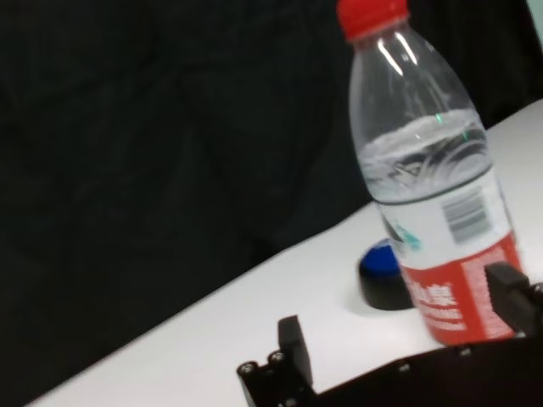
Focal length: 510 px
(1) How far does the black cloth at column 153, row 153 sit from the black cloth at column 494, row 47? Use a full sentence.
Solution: distance from the black cloth at column 494, row 47 to the black cloth at column 153, row 153 is roughly 57.1 centimetres
